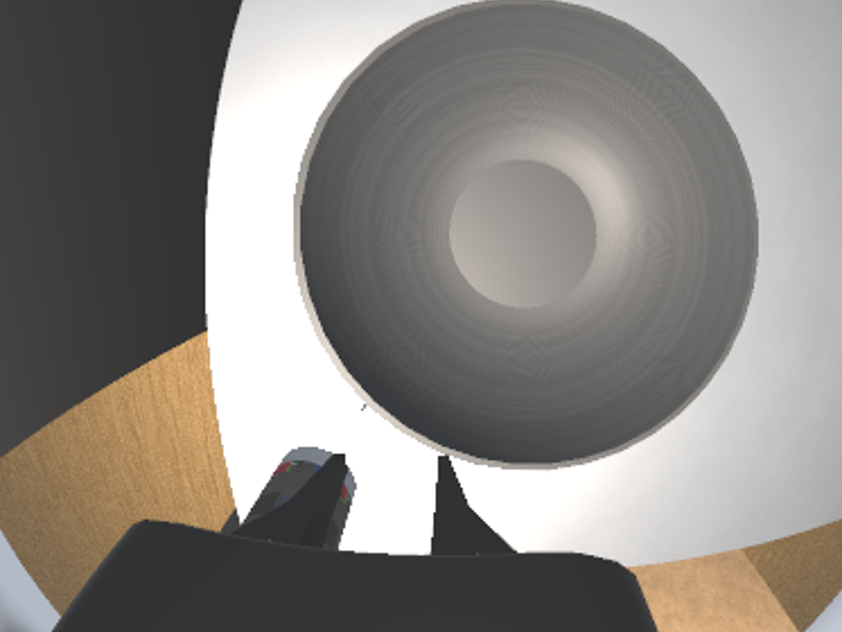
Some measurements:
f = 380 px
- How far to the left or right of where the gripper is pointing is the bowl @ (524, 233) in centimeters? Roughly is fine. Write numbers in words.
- Five centimetres to the right
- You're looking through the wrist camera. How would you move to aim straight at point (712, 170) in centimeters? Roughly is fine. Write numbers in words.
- Twelve centimetres to the right and eleven centimetres up
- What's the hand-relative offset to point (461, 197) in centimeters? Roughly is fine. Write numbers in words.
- Two centimetres to the right, nine centimetres up and seven centimetres forward
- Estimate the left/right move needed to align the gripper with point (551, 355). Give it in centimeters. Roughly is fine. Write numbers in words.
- Seven centimetres to the right
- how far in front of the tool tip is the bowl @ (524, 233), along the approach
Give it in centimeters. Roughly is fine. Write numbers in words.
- Seven centimetres
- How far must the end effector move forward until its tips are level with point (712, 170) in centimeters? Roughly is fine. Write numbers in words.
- Three centimetres
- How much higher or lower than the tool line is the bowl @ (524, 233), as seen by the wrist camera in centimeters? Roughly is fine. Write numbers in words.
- Seven centimetres up
